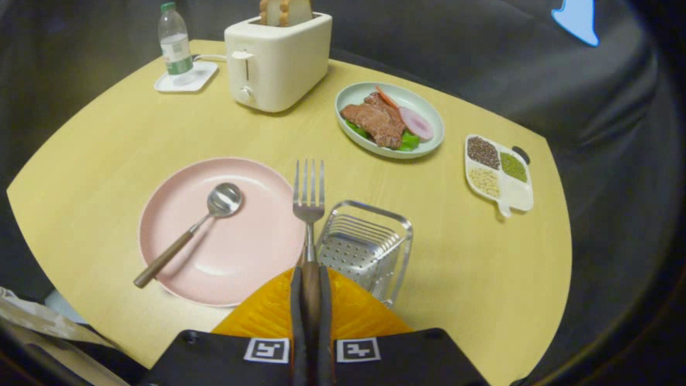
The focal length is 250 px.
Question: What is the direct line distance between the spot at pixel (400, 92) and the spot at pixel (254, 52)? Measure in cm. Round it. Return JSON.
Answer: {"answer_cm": 30}

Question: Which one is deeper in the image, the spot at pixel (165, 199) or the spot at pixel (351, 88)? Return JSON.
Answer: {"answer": "spot at pixel (351, 88)"}

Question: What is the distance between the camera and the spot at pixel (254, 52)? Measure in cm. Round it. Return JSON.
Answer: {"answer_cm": 30}

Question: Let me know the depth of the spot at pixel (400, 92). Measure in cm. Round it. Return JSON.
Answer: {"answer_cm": 47}

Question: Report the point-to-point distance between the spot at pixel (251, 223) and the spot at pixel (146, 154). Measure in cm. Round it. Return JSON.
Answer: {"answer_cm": 24}

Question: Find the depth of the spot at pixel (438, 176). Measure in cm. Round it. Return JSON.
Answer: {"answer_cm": 39}

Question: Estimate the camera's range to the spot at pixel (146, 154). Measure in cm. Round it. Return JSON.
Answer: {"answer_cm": 32}

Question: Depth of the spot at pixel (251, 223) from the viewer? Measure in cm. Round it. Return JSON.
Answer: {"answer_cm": 29}

